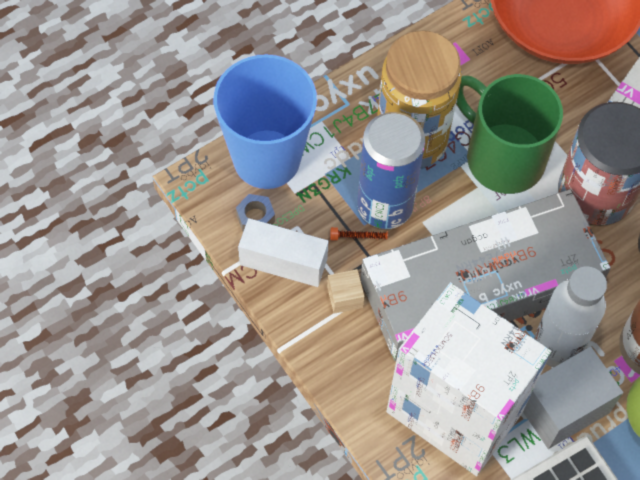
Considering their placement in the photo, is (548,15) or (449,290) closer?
(449,290)

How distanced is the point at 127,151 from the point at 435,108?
1.016m

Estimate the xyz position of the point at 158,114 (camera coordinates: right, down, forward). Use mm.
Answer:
(-252, -196, 2210)

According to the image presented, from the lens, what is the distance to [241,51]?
7.419ft

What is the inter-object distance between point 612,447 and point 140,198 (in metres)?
1.078

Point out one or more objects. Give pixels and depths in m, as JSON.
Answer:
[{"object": "can", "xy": [390, 169], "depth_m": 1.214}]

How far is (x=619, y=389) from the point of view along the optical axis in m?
1.204

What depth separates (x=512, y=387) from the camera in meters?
1.094

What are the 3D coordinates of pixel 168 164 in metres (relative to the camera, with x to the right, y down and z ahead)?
(-0.232, -0.116, 2.174)

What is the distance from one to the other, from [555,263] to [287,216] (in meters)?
0.253

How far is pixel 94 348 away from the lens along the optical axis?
2.046 m

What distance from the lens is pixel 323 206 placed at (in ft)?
4.380

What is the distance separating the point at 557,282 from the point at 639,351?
92mm

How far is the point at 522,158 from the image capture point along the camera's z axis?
1279 mm

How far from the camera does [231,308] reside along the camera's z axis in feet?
6.811

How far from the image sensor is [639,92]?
1.361 meters

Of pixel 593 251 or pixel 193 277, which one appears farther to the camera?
pixel 193 277

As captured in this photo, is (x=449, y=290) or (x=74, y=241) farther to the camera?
(x=74, y=241)
